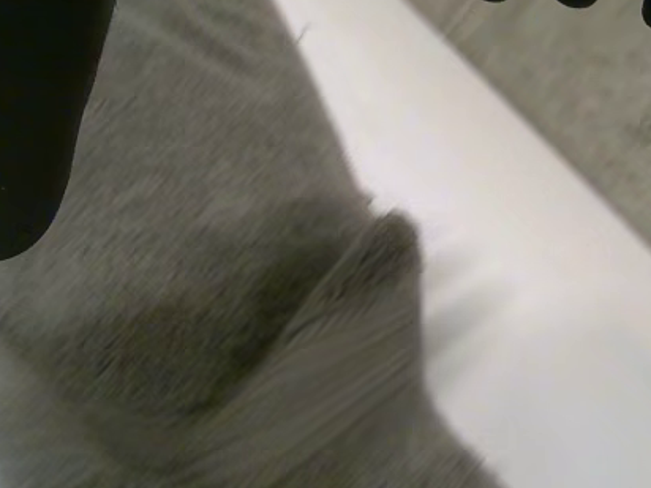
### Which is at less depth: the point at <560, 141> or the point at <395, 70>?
point at <395, 70>

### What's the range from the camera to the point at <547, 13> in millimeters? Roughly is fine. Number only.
541

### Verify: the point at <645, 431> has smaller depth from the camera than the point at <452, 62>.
Yes.

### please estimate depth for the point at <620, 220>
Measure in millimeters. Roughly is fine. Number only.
529

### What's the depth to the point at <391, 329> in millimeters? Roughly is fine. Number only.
223

